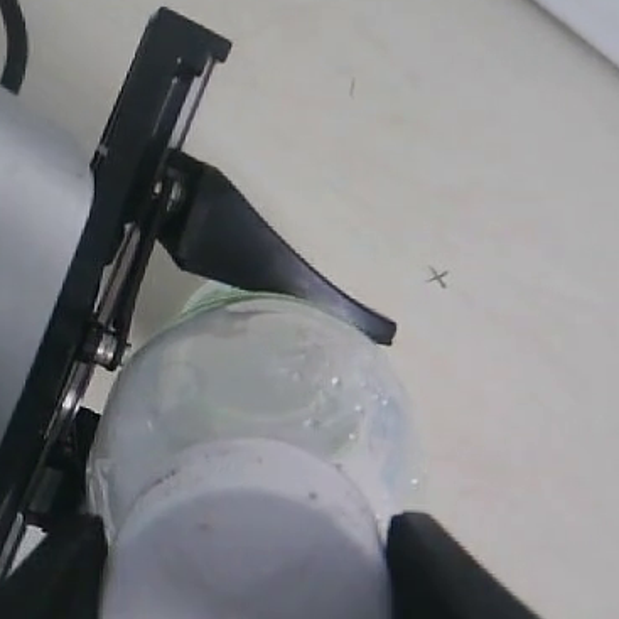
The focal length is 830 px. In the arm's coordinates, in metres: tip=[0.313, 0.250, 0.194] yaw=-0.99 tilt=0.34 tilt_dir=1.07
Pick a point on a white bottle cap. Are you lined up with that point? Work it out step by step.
White bottle cap: at (247, 597)
Where the gripper would land: (250, 580)
Gap right in the image ~ 0.001 m
Gap up in the image ~ 0.004 m
Image right, in the arm's axes = (cos(yaw), sin(yaw)) = (cos(-0.99), sin(-0.99)) = (0.549, -0.836)
Image up, in the arm's axes = (-sin(yaw), cos(yaw)) = (0.836, 0.549)
Move = gap right * image right + gap up * image up = 0.001 * (0.549, -0.836) + 0.004 * (0.836, 0.549) = (0.004, 0.001) m
Goal = tip + move = (0.313, 0.250) + (0.004, 0.001) = (0.317, 0.251) m
Length of the move = sqrt(0.004**2 + 0.001**2) = 0.004 m
Lined up (within 0.02 m)? 0.004 < 0.02, so yes
